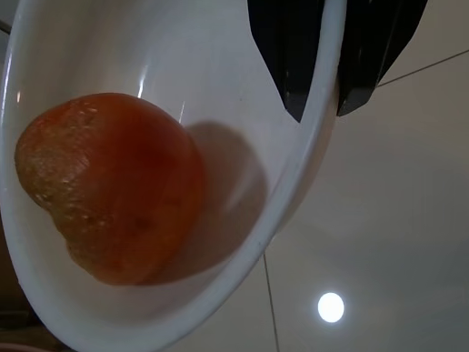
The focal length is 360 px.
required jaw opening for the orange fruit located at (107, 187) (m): 0.050
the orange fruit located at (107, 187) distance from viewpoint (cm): 10.9
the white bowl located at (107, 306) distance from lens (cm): 11.9
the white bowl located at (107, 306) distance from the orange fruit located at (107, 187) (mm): 42
